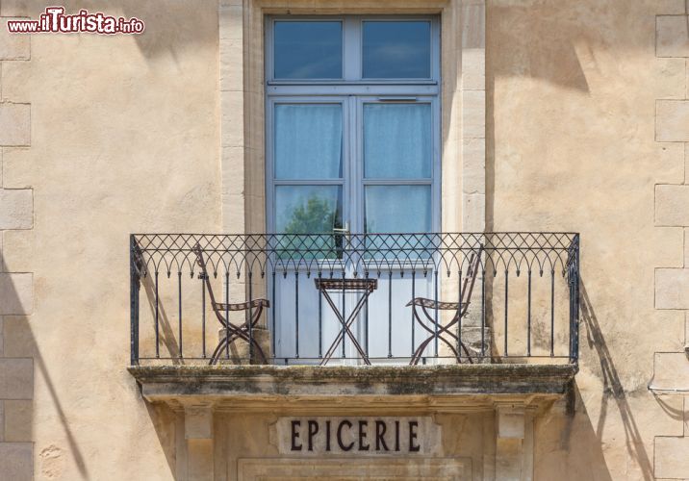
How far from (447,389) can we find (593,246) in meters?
1.67

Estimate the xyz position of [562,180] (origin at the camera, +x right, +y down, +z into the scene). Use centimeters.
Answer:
(142, -39, 1597)

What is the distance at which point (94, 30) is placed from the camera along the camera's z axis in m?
16.2

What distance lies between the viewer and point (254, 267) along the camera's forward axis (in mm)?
16134

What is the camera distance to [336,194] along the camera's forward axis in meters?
16.6

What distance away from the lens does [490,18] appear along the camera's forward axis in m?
16.1

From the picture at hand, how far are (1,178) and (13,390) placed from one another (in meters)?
1.39

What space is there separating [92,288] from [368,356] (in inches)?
72.8

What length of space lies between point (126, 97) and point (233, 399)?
2.20 metres

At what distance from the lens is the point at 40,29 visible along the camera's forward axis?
16.1 meters

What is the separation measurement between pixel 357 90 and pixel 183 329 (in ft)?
6.89

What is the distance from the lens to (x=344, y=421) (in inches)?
620

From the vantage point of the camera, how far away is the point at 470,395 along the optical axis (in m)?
15.0

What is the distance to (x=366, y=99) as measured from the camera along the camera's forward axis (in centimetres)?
1666

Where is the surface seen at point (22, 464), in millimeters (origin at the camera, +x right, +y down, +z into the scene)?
(-2064, 1435, 15757)

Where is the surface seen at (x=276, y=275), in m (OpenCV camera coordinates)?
(-0.45, 0.23, 16.42)

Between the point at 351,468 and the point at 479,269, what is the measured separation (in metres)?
1.54

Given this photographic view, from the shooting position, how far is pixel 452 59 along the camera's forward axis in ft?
53.3
